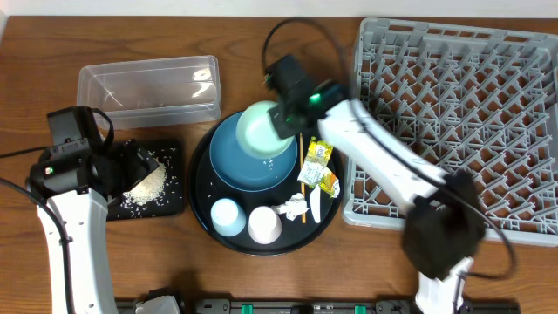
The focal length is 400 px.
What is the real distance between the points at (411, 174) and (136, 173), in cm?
43.3
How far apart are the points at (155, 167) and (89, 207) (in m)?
0.226
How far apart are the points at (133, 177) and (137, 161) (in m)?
0.027
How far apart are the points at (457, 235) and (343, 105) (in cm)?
22.7
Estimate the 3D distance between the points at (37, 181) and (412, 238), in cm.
45.3
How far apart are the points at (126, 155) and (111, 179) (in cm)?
13.1
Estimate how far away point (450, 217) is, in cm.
50.5
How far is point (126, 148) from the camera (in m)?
0.658
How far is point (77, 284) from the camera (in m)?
0.413
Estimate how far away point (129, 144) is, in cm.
68.5
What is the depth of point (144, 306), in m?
0.672
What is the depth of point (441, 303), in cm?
60.3
